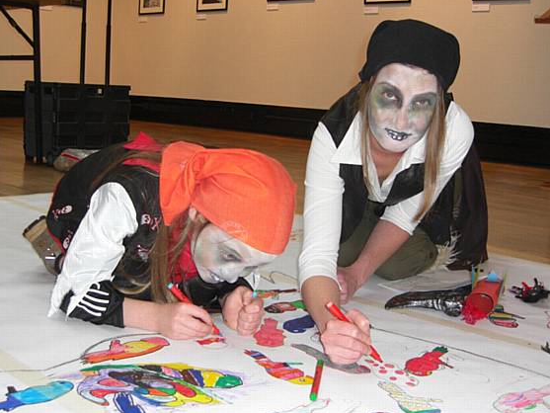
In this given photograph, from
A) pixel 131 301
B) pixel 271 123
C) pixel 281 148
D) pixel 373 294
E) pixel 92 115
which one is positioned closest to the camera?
pixel 131 301

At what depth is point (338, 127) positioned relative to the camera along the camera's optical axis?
1.50 metres

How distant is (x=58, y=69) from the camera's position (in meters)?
7.96

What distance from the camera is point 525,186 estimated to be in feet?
13.5

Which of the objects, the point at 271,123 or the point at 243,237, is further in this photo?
the point at 271,123

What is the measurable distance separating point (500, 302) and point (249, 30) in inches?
217

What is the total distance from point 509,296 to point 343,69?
451 centimetres

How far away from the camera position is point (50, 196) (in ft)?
9.07

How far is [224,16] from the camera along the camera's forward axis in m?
7.10

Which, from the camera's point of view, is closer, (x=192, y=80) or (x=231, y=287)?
(x=231, y=287)

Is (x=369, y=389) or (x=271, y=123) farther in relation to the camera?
(x=271, y=123)

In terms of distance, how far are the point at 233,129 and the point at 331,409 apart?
20.1ft

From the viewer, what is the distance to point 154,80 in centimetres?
803

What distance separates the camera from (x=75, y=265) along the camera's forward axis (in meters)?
1.23

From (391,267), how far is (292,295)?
1.07ft

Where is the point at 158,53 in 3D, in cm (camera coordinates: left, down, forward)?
(128, -168, 792)

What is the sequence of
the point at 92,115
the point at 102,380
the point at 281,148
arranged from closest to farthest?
the point at 102,380 < the point at 92,115 < the point at 281,148

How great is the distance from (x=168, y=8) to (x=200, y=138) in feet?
7.55

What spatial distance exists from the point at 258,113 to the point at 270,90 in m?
0.26

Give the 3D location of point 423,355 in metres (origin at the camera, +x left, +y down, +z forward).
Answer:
(-0.28, 0.28, 1.35)

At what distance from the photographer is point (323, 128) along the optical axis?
4.98ft

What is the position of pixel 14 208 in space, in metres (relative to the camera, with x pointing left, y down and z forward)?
(0.89, 0.01, 2.46)

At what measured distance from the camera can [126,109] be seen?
13.6 ft
